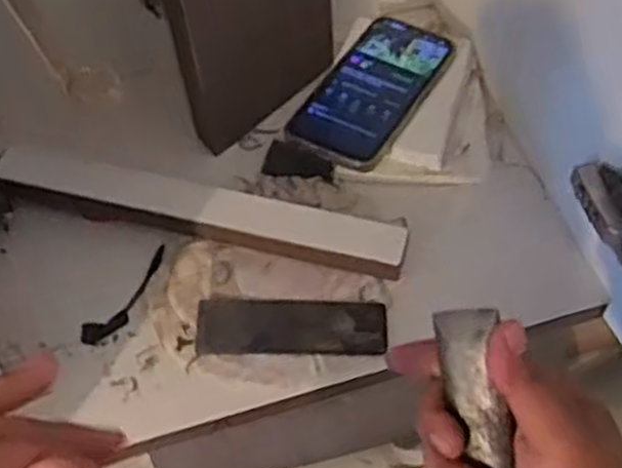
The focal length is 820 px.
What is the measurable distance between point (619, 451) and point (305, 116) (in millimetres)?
391

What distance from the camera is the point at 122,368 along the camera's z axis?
57.5 centimetres

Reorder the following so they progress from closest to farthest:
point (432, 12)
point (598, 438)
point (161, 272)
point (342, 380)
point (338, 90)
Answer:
point (598, 438) < point (342, 380) < point (161, 272) < point (338, 90) < point (432, 12)

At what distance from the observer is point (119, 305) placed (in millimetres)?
609

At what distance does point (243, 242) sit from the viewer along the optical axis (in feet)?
2.022

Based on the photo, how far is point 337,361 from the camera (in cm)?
57.0

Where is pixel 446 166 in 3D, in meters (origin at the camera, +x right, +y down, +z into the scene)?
(0.108, -0.053, 0.661)

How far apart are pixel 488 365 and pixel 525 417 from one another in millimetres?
29

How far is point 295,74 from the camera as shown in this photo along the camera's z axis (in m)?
0.723

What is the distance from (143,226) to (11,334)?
12.3 centimetres

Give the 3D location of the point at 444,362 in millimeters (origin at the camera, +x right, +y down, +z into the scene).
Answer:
(66, 64, 401)

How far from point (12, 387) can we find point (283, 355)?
0.287 m

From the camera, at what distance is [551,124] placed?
0.620m

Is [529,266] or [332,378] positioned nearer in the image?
[332,378]

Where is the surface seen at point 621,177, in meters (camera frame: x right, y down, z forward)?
(0.208, -0.038, 0.544)

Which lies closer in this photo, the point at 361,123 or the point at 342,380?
the point at 342,380

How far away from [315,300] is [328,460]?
1.925ft

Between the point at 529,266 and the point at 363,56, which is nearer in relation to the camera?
the point at 529,266

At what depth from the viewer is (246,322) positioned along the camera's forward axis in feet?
1.928

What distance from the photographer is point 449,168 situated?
2.154 ft

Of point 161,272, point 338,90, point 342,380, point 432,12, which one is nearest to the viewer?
point 342,380

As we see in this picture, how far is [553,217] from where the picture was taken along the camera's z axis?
638mm

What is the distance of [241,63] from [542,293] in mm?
295
